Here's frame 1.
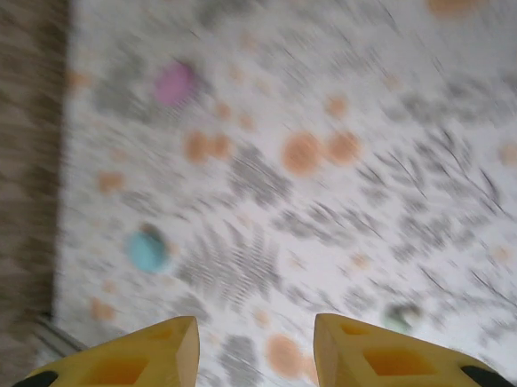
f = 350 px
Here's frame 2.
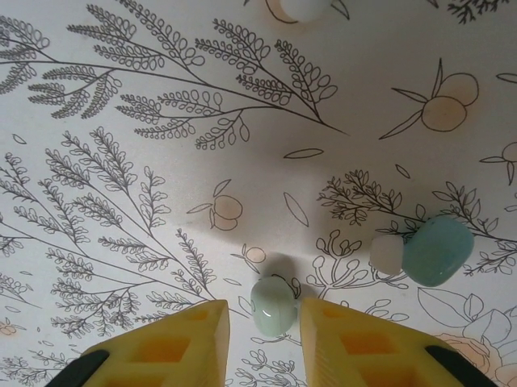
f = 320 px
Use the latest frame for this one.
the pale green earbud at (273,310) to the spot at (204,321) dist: 34mm
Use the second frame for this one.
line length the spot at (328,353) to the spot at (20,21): 109mm
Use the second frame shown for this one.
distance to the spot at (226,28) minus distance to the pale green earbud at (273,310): -27mm
